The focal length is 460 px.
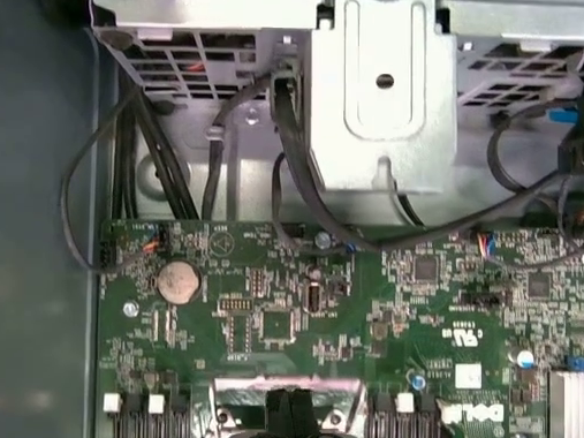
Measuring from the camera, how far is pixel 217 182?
9.48 inches

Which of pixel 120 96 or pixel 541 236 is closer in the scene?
pixel 120 96

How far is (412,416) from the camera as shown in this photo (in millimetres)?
225

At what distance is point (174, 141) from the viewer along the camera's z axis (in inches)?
9.53

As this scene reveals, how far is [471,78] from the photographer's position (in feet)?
0.659

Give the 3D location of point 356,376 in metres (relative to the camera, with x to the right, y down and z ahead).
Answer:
(0.032, 0.078, 0.229)

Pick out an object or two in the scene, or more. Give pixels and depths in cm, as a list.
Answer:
- bare grey metal bracket (384, 85): 15.2 cm
- silver coin battery (177, 278): 21.7 cm
- circuit board (275, 316): 22.7 cm

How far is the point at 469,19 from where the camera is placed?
0.155m

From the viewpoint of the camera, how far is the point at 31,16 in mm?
154

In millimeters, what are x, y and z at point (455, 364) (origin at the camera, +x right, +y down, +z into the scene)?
(82, 73, 233)

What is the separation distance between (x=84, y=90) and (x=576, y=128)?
21.0 centimetres

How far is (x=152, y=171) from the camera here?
23.9 cm

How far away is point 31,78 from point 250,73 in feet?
0.280

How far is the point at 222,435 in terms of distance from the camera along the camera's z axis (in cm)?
22.0

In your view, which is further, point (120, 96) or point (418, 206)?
point (418, 206)

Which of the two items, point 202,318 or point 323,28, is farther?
point 202,318

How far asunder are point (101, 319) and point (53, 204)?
2.83 inches

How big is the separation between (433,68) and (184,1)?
0.085 metres
